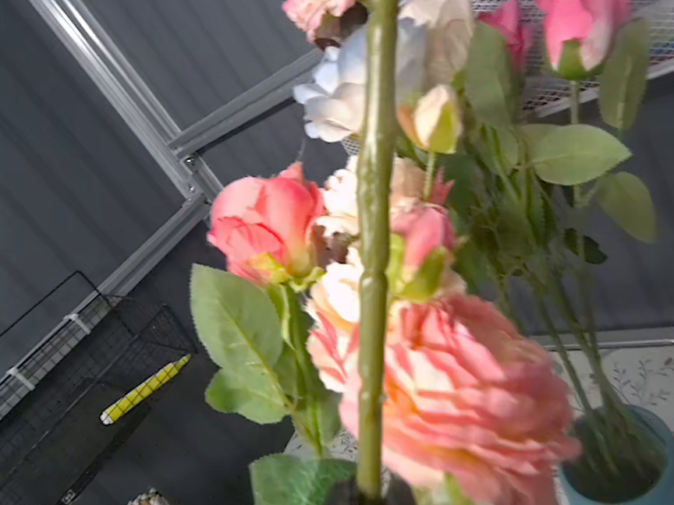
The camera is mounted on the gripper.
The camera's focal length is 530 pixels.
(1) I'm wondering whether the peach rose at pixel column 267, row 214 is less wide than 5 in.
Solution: Yes
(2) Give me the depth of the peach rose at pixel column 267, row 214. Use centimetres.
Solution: Close to 26.9 cm.
